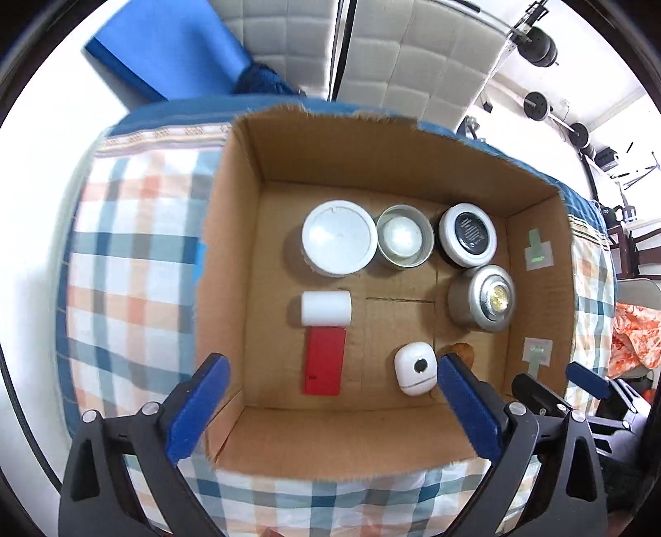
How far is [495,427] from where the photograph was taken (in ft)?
0.199

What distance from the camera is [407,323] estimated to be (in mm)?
259

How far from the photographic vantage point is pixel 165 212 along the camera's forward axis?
23.7cm

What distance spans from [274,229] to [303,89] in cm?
65.5

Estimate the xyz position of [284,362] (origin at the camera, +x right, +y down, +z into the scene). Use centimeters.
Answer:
(-4.6, 8.0, 23.7)

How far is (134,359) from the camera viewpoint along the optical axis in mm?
217

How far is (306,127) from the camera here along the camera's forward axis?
172 mm

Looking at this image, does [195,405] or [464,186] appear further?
[464,186]

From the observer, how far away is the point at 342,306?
0.728 feet

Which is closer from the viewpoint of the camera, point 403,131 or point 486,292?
point 403,131

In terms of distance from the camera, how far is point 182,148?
0.806 feet

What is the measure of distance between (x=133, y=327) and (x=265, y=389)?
0.556ft

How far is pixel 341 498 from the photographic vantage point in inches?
8.98

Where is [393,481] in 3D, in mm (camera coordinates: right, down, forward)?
(77, 248, 235)

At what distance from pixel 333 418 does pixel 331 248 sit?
0.161 metres

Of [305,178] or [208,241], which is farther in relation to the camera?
[305,178]

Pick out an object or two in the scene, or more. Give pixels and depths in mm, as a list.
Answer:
- open metal tin (405,241): 242 mm
- cardboard box (231,257): 182 mm
- black-topped tin (468,239): 245 mm
- white round lid (339,237): 216 mm
- red block (324,360): 231 mm
- white cylinder (326,303): 221 mm

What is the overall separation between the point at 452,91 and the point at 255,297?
724 mm
